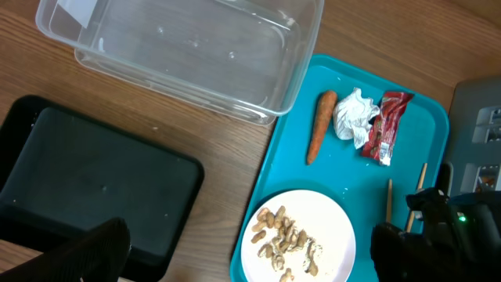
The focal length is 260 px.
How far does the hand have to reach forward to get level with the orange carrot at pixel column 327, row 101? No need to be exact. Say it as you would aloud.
Thirty-three centimetres
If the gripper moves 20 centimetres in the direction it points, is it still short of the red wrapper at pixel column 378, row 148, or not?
Yes
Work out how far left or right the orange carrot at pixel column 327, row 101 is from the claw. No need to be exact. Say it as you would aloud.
Right: twelve centimetres
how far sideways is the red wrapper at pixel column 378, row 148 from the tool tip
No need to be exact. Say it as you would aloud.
Right: twenty-one centimetres
